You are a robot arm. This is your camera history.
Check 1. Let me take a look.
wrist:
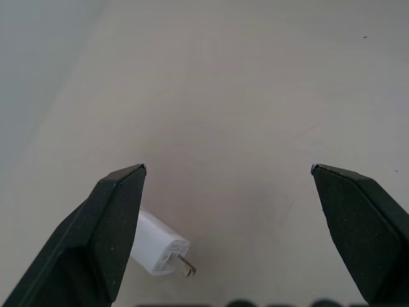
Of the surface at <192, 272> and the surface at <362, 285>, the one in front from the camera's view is the surface at <362, 285>.
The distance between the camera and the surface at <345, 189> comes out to 8.0 centimeters.
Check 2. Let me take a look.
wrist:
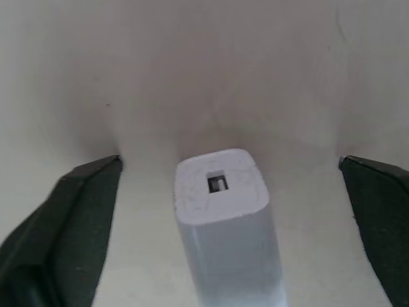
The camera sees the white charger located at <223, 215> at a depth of 7.9 centimeters.
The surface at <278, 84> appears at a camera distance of 9.8 centimeters.
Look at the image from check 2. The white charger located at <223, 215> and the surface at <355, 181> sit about 3.9 centimeters from each other.
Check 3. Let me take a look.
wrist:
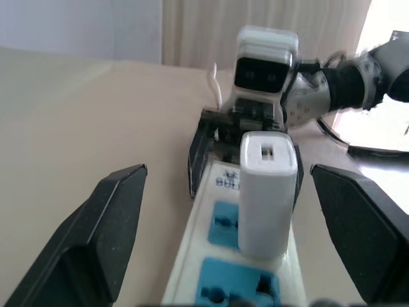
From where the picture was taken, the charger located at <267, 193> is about 10.0 centimeters away.
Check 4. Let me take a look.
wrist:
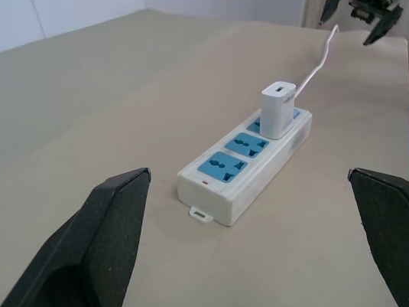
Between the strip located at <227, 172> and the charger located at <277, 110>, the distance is 7.5 centimeters.
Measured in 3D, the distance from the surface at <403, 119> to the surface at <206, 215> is 29.6 centimeters.
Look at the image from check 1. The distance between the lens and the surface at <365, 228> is 6.9 centimeters.
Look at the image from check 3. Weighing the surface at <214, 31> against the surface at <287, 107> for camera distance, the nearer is the surface at <287, 107>.
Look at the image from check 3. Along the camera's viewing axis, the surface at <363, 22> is 92.5 centimeters out.
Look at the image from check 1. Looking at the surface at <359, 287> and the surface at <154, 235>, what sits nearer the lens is the surface at <359, 287>.
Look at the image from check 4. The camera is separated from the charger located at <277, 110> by 26.9 centimeters.
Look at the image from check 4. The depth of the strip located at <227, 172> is 24.8 centimeters.
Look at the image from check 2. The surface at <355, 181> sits 9.2 centimeters from the camera.
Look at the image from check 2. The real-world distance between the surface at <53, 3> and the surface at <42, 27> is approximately 0.7 centimeters.
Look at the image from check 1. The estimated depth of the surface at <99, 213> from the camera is 6.4 centimeters.
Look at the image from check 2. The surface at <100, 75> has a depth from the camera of 9.2 centimeters.
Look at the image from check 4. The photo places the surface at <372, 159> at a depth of 30.6 centimeters.
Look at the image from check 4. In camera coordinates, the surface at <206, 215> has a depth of 24.8 centimeters.
